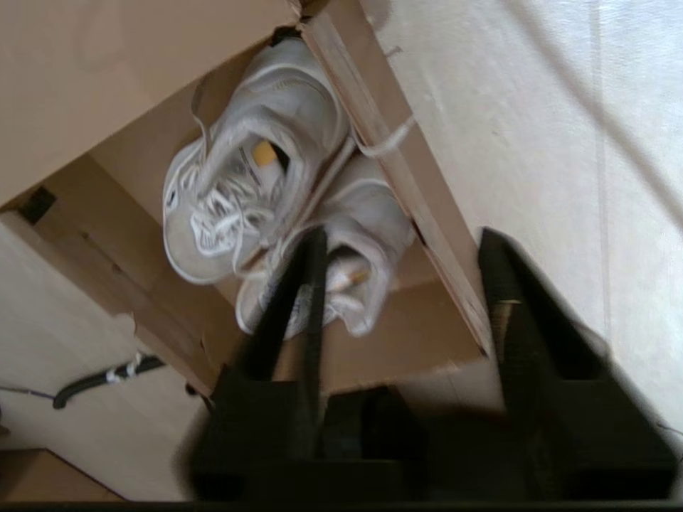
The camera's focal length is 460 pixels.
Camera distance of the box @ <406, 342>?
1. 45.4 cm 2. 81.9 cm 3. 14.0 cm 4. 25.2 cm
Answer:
1. 45.4 cm
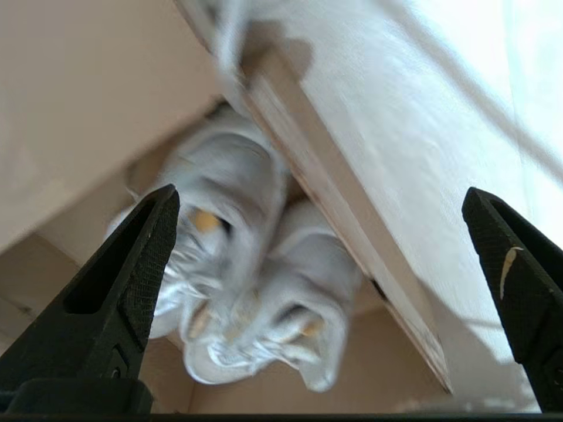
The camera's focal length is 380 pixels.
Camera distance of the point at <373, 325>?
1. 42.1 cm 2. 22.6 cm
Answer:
1. 42.1 cm
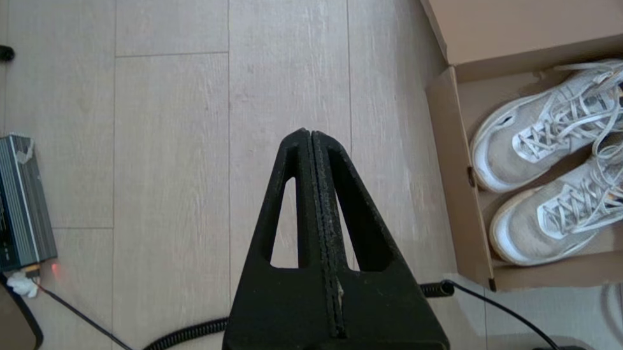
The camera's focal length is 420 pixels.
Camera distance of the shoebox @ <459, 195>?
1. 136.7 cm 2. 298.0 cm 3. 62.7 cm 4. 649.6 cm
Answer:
3. 62.7 cm
